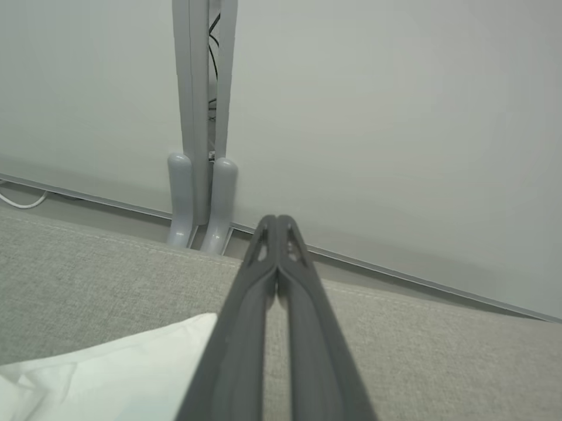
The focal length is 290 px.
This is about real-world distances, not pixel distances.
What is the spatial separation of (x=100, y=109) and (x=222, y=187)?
0.204m

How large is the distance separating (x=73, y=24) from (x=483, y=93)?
18.72 inches

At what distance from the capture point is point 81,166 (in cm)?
47.7

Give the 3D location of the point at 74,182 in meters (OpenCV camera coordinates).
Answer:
(-0.373, -0.050, 0.509)

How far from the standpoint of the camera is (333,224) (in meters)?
0.509

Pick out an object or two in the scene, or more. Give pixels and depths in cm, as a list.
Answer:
- grey post [202,199]: 51.1 cm
- white sleeve [99,373]: 15.3 cm

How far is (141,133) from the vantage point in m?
0.415

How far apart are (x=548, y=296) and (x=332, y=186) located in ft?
1.561

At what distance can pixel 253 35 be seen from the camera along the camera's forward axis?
12.42 inches

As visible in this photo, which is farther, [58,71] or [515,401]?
[58,71]

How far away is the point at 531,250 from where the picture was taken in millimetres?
463

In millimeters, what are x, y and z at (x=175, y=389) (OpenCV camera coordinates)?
(-58, 98, 156)

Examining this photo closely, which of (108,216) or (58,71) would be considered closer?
(58,71)

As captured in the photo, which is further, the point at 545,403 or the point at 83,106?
the point at 83,106

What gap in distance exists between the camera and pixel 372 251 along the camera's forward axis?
540mm

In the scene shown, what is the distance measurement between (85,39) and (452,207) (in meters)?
0.541

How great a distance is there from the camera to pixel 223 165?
450 millimetres

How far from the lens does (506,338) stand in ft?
0.798
